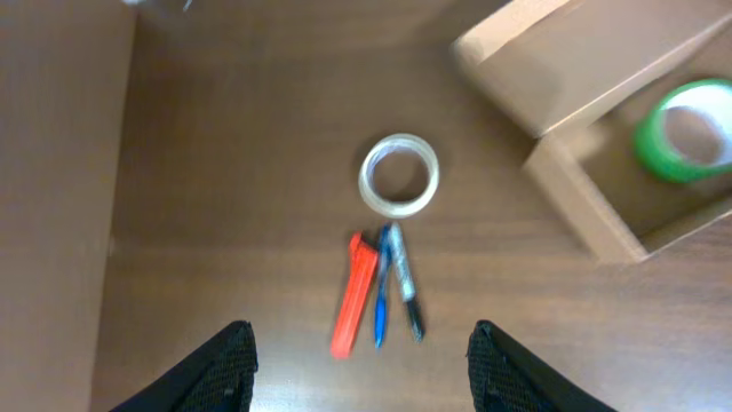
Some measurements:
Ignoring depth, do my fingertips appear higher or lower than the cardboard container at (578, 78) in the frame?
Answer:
lower
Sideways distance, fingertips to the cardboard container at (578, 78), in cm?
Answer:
20.2 to the right
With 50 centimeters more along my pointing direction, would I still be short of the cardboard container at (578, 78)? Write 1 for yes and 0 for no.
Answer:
0
